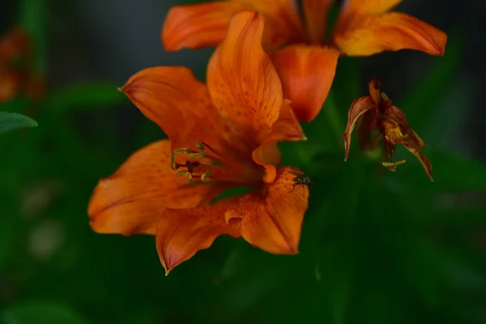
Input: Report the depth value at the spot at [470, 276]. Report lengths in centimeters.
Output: 63.0 centimeters
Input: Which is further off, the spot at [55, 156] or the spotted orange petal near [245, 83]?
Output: the spot at [55, 156]
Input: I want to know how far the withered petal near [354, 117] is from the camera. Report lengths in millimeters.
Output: 393 millimeters
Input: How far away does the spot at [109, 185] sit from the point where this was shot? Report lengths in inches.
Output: 17.3 inches
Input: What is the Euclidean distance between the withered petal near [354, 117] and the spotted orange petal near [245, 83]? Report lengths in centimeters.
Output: 6.0 centimeters
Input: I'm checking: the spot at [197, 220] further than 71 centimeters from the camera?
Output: nope
